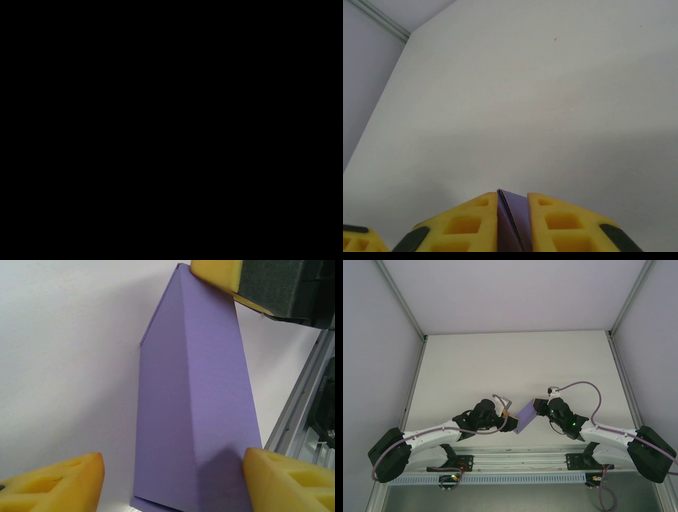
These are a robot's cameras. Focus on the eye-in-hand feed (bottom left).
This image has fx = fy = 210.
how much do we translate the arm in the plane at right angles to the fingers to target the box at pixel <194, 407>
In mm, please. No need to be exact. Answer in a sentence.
Centering the claw on the box at pixel <194, 407> means moving it 12 mm to the right and 18 mm up.

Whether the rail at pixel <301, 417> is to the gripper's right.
yep

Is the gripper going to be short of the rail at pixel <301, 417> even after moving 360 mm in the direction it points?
nope

